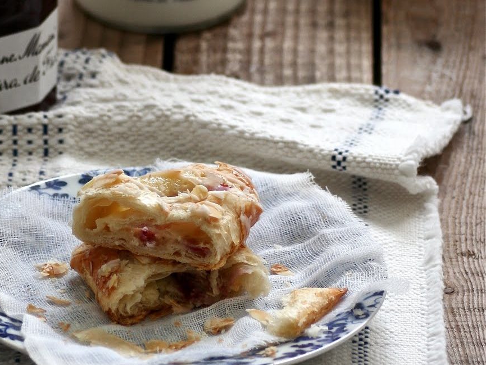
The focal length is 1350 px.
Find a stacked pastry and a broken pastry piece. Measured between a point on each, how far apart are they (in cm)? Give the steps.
Stacked pastry: at (167, 240), depth ≈ 54.5 cm
Broken pastry piece: at (163, 282), depth ≈ 56.1 cm
Offset across the image ≈ 1.8 cm
Depth offset = 56.1 − 54.5 = 1.6 cm
Straight-line distance = √(offset across the image² + depth offset²) = √(1.8² + 1.6²) = 2.4 cm
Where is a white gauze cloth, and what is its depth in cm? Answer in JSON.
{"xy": [273, 237], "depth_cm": 60.2}
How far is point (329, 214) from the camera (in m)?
0.604
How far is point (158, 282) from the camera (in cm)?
55.9
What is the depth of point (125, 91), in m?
0.736
